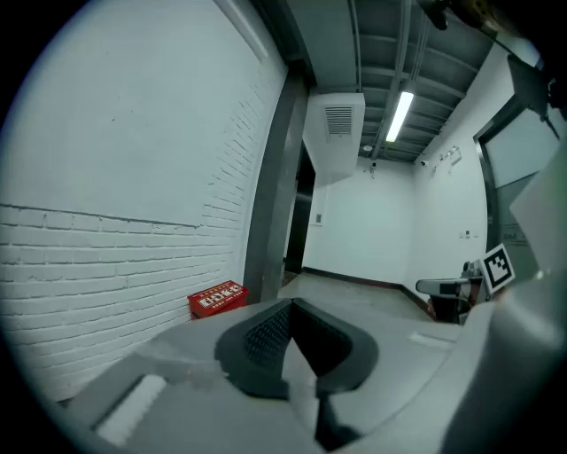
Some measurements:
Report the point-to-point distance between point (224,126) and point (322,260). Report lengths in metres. ~3.13 metres
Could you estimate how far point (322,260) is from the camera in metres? ~3.16 metres
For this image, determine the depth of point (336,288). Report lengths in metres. ~2.47 metres
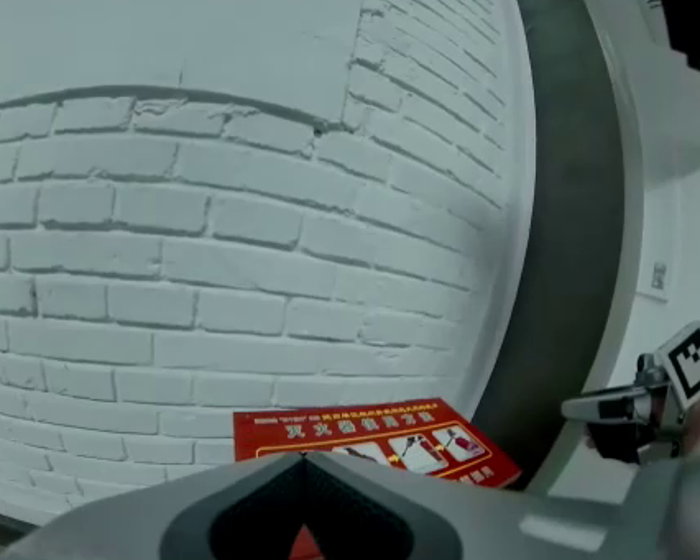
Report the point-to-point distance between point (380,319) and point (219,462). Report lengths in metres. ~0.37 metres
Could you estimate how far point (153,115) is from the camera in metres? ~0.23 metres
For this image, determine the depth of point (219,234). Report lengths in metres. ~0.28 metres
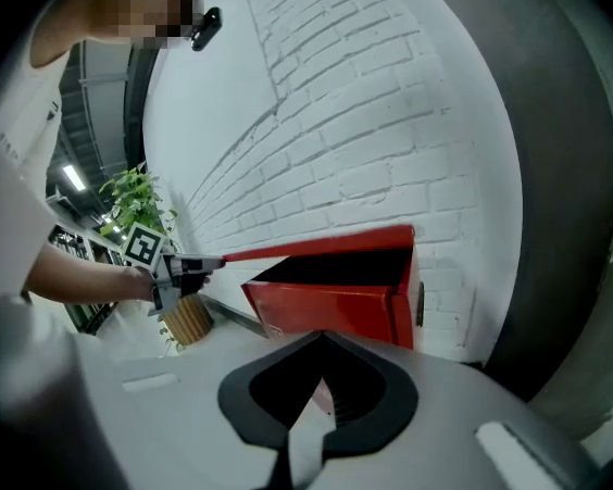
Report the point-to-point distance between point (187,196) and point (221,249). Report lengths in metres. ~0.51 metres
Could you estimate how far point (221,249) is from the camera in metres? ~0.94 metres
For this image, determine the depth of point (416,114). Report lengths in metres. ~0.22 metres
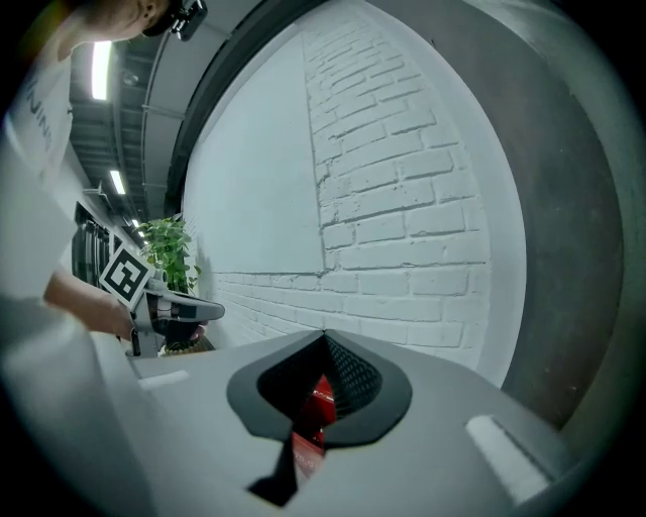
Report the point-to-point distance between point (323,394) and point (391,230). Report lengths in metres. ~0.54 metres
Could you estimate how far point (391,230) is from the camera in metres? ~0.32 metres
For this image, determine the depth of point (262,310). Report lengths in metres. ~0.64 metres
